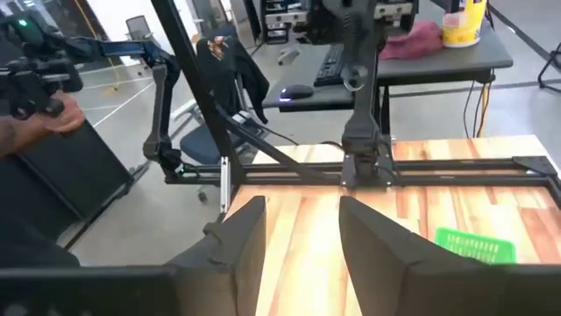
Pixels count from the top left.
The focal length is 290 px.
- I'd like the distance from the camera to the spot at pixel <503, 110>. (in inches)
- I'd estimate 85.2 in.
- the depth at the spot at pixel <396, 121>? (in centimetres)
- Depth: 233.9 cm.
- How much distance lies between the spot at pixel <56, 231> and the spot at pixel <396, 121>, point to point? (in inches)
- 110.0 in or so.
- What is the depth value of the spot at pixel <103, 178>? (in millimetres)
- I'd estimate 2385 mm.
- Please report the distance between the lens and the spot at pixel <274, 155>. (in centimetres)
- I'd estimate 75.1 cm.
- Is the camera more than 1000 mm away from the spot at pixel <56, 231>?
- yes
